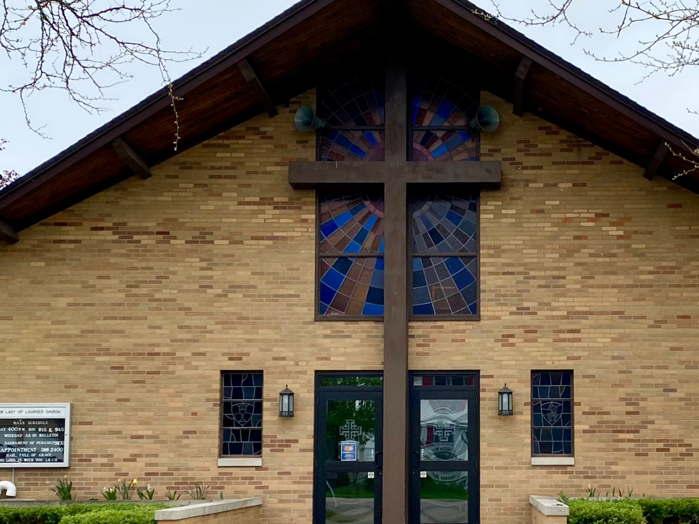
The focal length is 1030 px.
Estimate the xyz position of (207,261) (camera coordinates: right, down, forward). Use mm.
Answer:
(-2089, -8, 15477)

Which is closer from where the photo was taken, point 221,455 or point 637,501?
point 637,501

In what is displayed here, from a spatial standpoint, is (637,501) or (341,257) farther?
(341,257)

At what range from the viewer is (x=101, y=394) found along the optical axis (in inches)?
603

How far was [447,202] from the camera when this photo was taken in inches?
608

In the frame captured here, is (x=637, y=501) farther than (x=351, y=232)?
No

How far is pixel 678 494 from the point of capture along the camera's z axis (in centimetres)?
1417

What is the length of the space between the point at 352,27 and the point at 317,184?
230 centimetres

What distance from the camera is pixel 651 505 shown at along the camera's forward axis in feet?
42.5

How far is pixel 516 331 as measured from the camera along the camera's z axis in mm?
14868

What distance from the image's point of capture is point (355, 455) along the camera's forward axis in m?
14.9

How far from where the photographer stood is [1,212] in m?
15.0

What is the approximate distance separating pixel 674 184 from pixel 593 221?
4.31 ft

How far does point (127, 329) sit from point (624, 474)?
297 inches

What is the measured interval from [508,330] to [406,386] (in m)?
1.71

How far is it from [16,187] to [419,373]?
6.20 meters

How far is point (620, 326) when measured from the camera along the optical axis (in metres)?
14.7

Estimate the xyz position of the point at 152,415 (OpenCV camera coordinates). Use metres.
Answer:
(-2.85, 2.24, 15.20)

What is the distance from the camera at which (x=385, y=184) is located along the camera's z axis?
15.1 metres

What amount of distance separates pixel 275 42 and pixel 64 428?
6309 mm

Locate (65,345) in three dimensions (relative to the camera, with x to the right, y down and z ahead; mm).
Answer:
(-4144, 1232, 15466)
